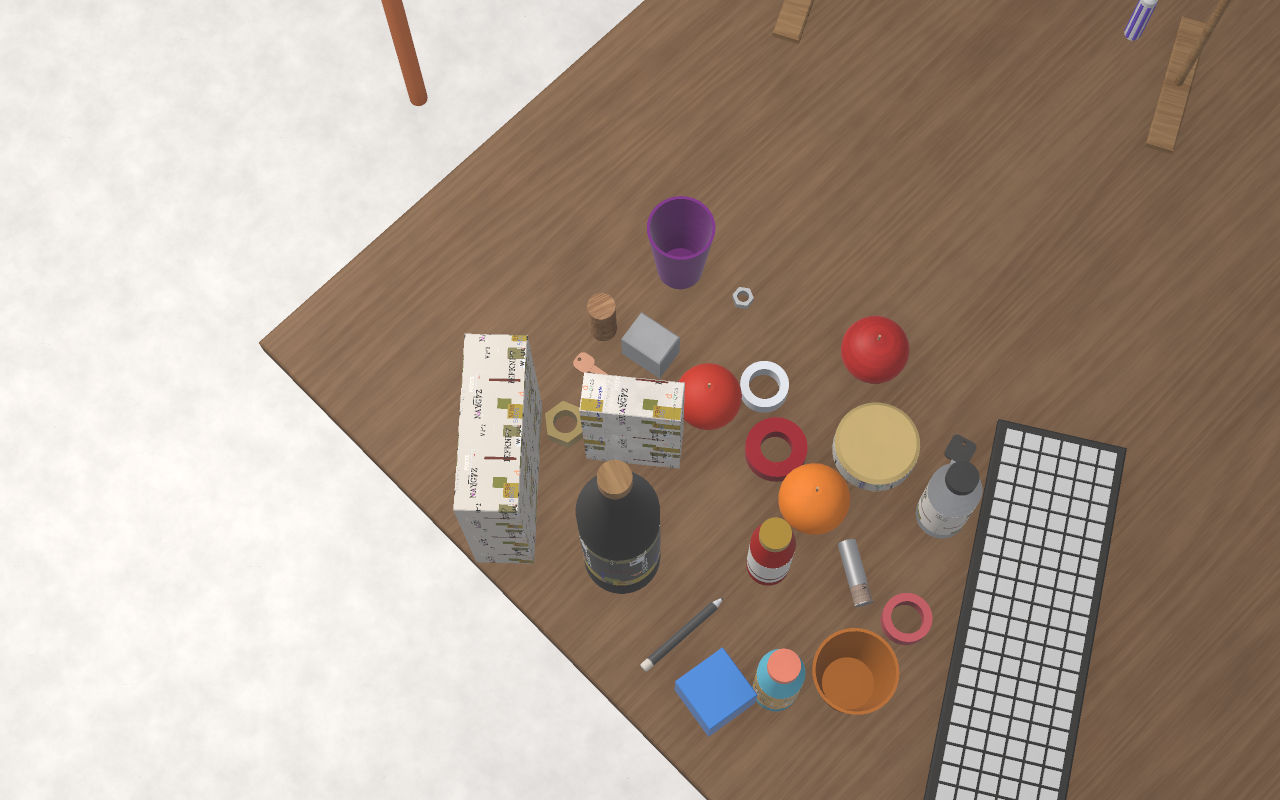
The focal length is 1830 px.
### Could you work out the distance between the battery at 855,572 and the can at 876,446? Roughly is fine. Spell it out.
thirteen centimetres

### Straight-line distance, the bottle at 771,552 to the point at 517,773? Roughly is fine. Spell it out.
ninety-four centimetres

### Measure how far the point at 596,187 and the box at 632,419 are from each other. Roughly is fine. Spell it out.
thirty-four centimetres

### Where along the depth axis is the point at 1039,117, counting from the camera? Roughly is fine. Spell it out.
one hundred ninety-five centimetres

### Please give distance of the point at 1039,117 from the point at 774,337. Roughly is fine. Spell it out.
thirty-eight centimetres

